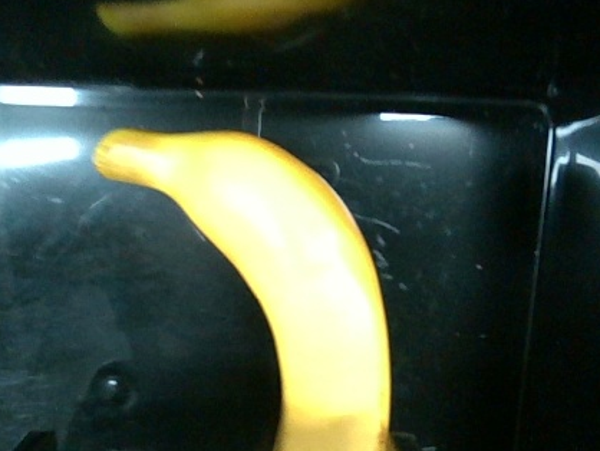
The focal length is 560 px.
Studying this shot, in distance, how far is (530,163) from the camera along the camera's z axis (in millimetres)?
198

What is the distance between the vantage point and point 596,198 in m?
0.181

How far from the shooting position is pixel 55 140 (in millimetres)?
189

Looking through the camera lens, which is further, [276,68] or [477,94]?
[477,94]

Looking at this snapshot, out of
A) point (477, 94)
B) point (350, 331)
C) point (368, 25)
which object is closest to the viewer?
point (368, 25)

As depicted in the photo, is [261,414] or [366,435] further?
[261,414]

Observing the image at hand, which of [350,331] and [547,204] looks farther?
[547,204]

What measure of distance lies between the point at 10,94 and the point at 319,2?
127 mm

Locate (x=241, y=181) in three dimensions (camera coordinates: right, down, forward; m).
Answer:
(-0.017, -0.013, 0.162)

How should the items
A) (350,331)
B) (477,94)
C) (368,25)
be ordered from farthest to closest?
(477,94)
(350,331)
(368,25)

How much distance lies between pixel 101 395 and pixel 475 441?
0.460 ft

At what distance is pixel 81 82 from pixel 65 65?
1.9 cm

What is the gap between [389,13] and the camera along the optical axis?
119mm

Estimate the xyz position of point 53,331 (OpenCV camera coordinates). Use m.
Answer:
(-0.090, 0.039, 0.195)

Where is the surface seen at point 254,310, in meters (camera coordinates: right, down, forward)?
(-0.016, 0.031, 0.198)

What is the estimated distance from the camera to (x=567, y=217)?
19.2cm

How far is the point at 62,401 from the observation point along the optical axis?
0.198 m

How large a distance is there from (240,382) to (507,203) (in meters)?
0.114

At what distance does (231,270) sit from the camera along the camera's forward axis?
0.644 ft

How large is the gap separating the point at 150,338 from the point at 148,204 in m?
0.048

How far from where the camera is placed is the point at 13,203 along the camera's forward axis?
19.0 centimetres

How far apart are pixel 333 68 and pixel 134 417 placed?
0.463ft

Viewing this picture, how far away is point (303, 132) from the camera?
0.193 metres
